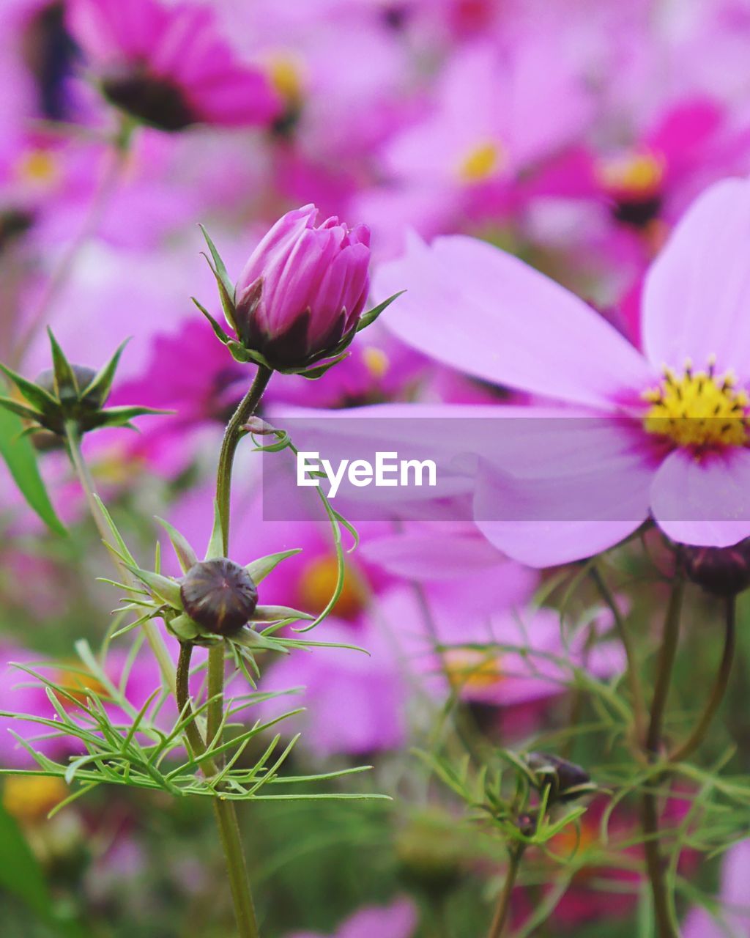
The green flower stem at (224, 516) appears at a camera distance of 19.5cm.
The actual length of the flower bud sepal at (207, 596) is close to 2.4cm.
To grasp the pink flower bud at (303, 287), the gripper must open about 1.4cm.
